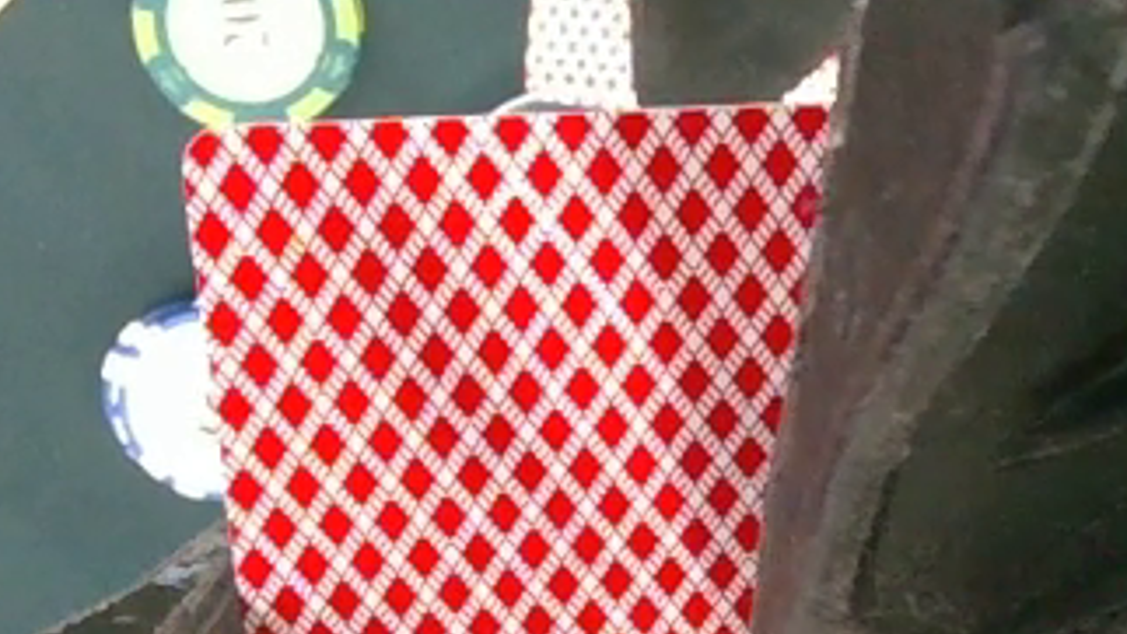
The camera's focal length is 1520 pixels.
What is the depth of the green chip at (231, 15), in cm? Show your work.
Real size ≈ 4.1 cm
Edges: (131, 24), (361, 5)
Apparent size = √((361 − 131)² + (24 − 5)²) = 231 px
Depth = focal length × real size / apparent size = 1520 × 4.1 / 231 = 27.0 cm
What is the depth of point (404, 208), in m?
0.099
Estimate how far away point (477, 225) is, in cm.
10.0
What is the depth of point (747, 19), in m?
0.137
